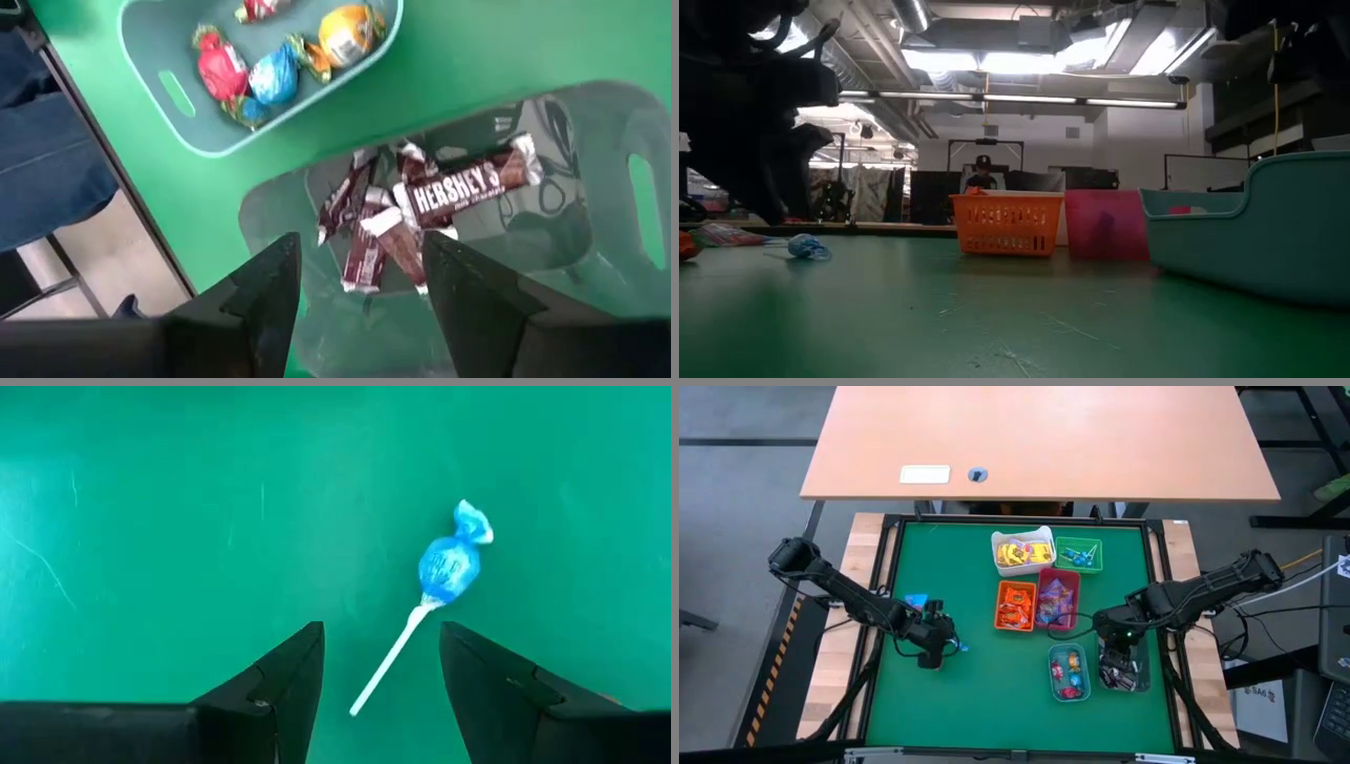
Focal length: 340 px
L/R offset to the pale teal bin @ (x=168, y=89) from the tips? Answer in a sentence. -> The TCP must translate sideways to align with the pale teal bin @ (x=168, y=89), by 0.122 m left.
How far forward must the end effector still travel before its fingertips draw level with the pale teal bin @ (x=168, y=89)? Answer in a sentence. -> The approach-axis offset between the TCP and the pale teal bin @ (x=168, y=89) is 0.141 m.
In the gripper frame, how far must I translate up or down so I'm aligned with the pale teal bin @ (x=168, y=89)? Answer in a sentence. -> From the hand camera's perspective, the pale teal bin @ (x=168, y=89) is offset from the gripper centerline by 0.037 m up.
